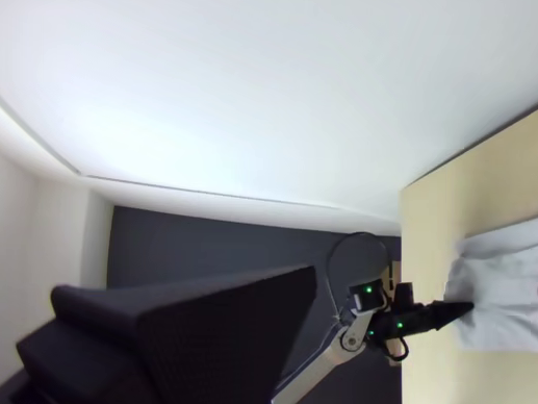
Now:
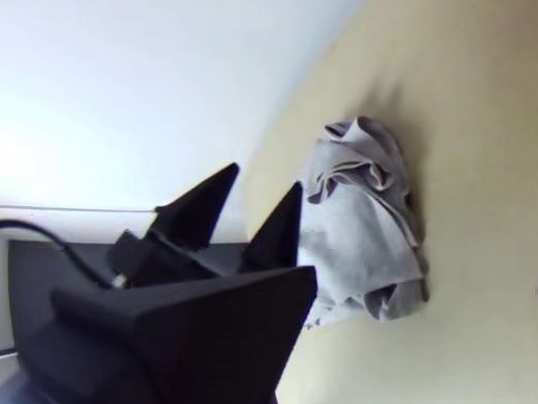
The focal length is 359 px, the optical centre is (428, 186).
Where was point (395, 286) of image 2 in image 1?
out of view
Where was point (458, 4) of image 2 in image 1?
out of view
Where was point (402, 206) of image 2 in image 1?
out of view
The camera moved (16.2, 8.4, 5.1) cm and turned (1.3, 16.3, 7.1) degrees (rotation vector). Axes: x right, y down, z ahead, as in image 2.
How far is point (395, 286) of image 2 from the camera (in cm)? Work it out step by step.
Same point in image 1: out of view, so can't triangulate
Depth ≈ 33.9 cm
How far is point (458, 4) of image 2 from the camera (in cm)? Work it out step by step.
Same point in image 1: out of view, so can't triangulate
Depth ≈ 30.3 cm
